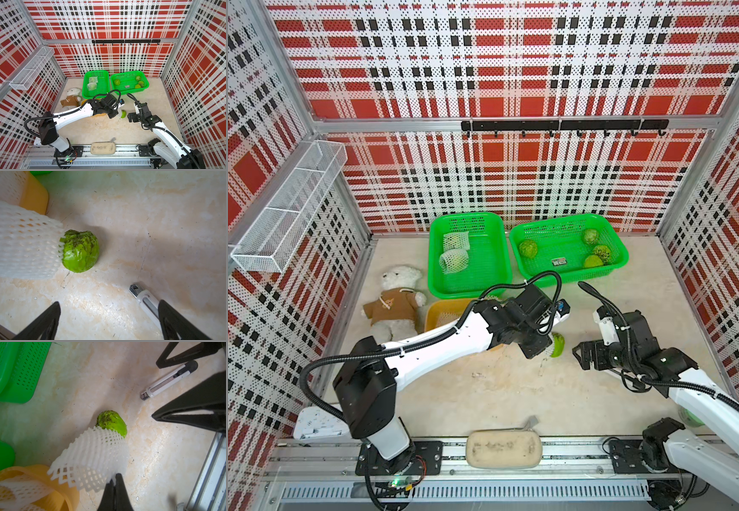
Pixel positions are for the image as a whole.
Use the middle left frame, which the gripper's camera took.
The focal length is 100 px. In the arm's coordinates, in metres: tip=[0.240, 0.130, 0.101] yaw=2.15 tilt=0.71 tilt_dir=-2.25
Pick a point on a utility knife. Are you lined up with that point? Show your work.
Utility knife: at (145, 298)
Where the gripper would land if it went straight down: (120, 291)
Gap right in the image ≈ 0.042 m
Gap up in the image ≈ -0.005 m
Image right, in the arm's axes = (cos(yaw), sin(yaw)) = (cos(2.15), sin(2.15)) = (-0.547, 0.837)
Image up, in the arm's axes = (-sin(yaw), cos(yaw)) = (-0.837, -0.547)
Move = gap right * image right + gap up * image up = 0.042 * (-0.547, 0.837) + (-0.005) * (-0.837, -0.547) = (-0.019, 0.038) m
Goal = tip + move = (0.240, 0.130) + (-0.019, 0.038) = (0.221, 0.168) m
Distance to move = sqrt((-0.019)^2 + 0.038^2) = 0.042 m
Lined up (within 0.02 m)? 0.042 >= 0.02, so no
